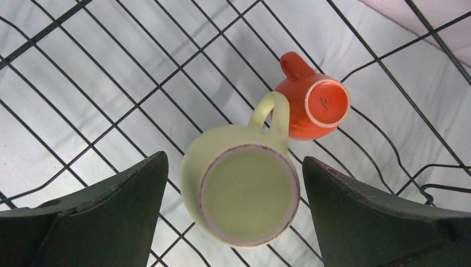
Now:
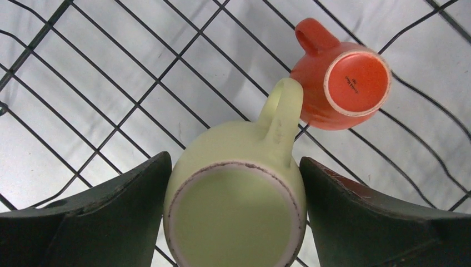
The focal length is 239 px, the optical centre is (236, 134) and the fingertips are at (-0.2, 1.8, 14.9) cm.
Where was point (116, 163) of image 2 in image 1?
[110, 158]
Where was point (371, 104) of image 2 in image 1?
[337, 119]
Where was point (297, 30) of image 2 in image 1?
[283, 59]
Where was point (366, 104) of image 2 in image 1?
[333, 118]
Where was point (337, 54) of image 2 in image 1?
[314, 80]
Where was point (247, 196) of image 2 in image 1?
[261, 170]
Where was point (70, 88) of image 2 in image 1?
[68, 83]
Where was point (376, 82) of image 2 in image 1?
[340, 103]
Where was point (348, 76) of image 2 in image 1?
[321, 97]
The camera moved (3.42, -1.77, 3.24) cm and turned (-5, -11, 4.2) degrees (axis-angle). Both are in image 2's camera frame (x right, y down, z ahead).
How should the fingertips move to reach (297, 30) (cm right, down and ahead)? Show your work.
Same point in image 1: (283, 59)
Lens distortion: small
Corrected for the turn = (283, 59) rotated by (5, 11, -4.2) degrees = (329, 25)
Parallax in x = 329 - 297 = 32 px
Pixels from centre = 329 - 236 = 93 px
Depth = (focal length * move right - pixels from centre * move ahead) / parallax = (239 * 3.42 - 93 * 3.24) / 32 = (817.38 - 301.32) / 32 = 516.06 / 32 = 16.1 cm
Right of the camera = (x - centre x) * depth / focal length = (297 - 236) * 16.1 / 239 = 4.1 cm
Down from the camera = (y - centre y) * depth / focal length = (30 - 134) * 16.1 / 239 = -7.0 cm
Offset = (right, down, depth) - fingertips = (4.1, -7.0, 16.1) - (-0.2, 1.8, 14.9) = (4.3, -8.8, 1.2) cm
If I closed now, would that point be between the fingertips? no
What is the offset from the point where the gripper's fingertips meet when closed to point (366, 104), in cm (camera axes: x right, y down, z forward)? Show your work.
Same point in image 1: (333, 118)
Lens distortion: small
Corrected for the turn = (333, 118) rotated by (5, 11, -4.2) degrees = (391, 84)
Parallax in x = 391 - 366 = 25 px
Pixels from centre = 391 - 236 = 155 px
Depth = (focal length * move right - pixels from centre * move ahead) / parallax = (239 * 3.42 - 155 * 3.24) / 25 = (817.38 - 502.2) / 25 = 315.18 / 25 = 12.6 cm
Right of the camera = (x - centre x) * depth / focal length = (366 - 236) * 12.6 / 239 = 6.9 cm
Down from the camera = (y - centre y) * depth / focal length = (104 - 134) * 12.6 / 239 = -1.6 cm
Offset = (right, down, depth) - fingertips = (6.9, -1.6, 12.6) - (-0.2, 1.8, 14.9) = (7.1, -3.4, -2.3) cm
If I closed now, would that point be between the fingertips? no
